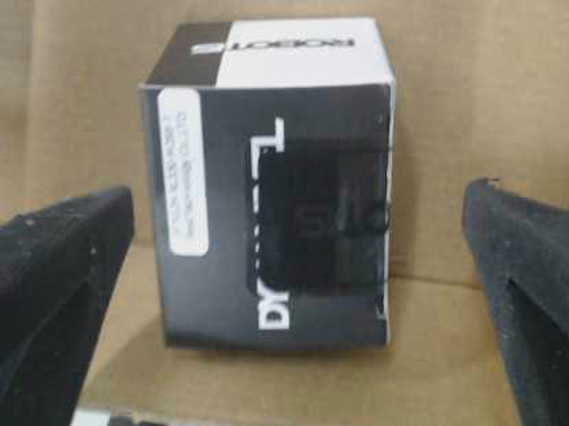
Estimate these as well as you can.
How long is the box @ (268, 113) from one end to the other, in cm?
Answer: 7.4 centimeters
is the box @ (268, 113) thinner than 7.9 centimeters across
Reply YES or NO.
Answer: YES
